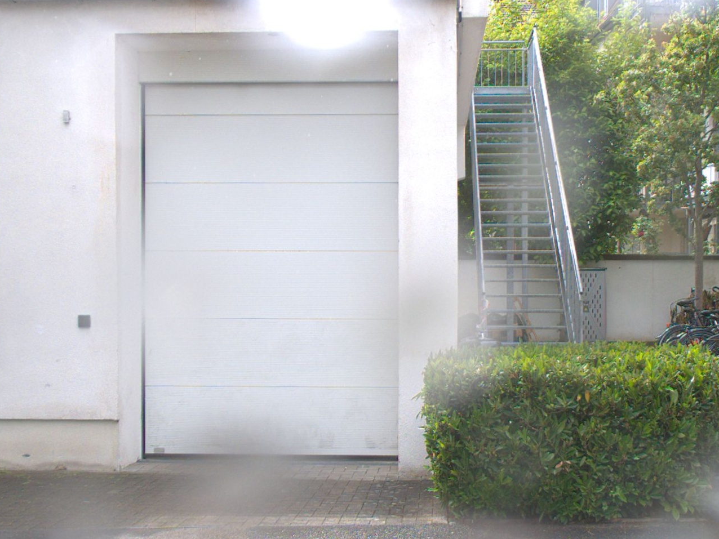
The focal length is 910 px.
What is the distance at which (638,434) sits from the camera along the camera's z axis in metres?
5.70

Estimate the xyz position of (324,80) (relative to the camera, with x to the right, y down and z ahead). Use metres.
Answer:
(-0.32, -1.66, 8.47)

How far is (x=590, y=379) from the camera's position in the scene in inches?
222

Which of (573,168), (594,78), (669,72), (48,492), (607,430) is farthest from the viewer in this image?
(594,78)

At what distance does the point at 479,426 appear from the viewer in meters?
5.80

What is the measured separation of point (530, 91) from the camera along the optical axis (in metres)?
15.8

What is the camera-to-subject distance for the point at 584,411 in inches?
226

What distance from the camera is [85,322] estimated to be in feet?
26.2

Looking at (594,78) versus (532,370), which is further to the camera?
(594,78)

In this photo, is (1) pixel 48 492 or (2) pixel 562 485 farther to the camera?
(1) pixel 48 492

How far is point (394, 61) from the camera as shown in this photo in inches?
333

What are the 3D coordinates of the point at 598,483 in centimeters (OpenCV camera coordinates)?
(150, 129, 564)

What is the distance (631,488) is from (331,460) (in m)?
3.49

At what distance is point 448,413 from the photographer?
587 cm

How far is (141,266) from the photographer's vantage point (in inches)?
338

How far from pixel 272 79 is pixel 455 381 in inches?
152

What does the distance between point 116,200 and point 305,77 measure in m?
2.01

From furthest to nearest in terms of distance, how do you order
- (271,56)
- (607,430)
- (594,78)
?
(594,78)
(271,56)
(607,430)

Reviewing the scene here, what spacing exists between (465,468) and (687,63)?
9.50 m

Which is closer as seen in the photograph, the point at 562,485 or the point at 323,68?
the point at 562,485

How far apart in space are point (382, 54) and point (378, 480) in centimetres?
373

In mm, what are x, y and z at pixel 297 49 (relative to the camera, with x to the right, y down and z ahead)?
(-561, -1924, 8414)

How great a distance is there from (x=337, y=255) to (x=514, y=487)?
3401 mm
